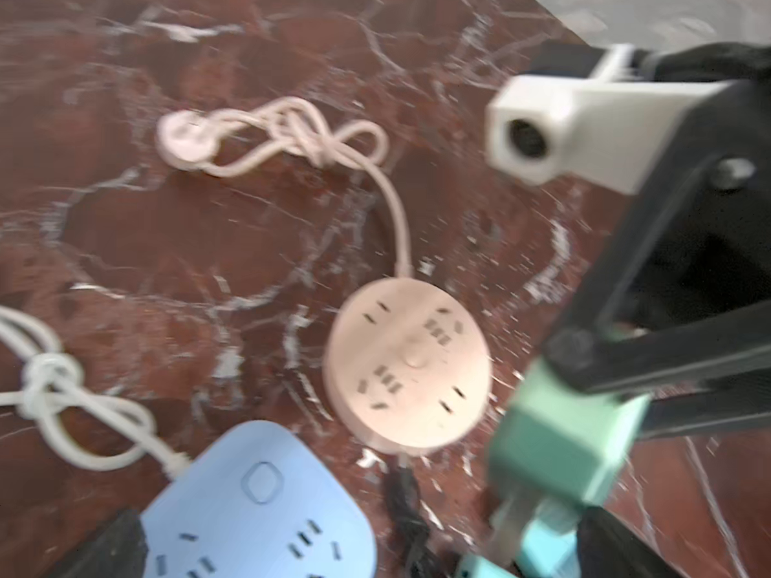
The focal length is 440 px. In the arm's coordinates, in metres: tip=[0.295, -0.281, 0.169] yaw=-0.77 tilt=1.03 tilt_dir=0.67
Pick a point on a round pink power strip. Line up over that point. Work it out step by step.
Round pink power strip: at (405, 361)
Where the gripper would land: (298, 556)
Gap right in the picture ≈ 0.058 m
Gap up in the picture ≈ 0.094 m
Picture right, in the arm's axes = (cos(yaw), sin(yaw)) = (cos(-0.77), sin(-0.77)) = (0.718, -0.696)
Picture up, in the arm's axes = (-sin(yaw), cos(yaw)) = (0.696, 0.718)
Move = gap right * picture right + gap up * picture up = 0.058 * (0.718, -0.696) + 0.094 * (0.696, 0.718) = (0.107, 0.027) m
Goal = tip + move = (0.295, -0.281) + (0.107, 0.027) = (0.402, -0.254) m
Length of the move = sqrt(0.107^2 + 0.027^2) = 0.110 m
Lined up already (within 0.02 m)? 0.110 >= 0.02, so no
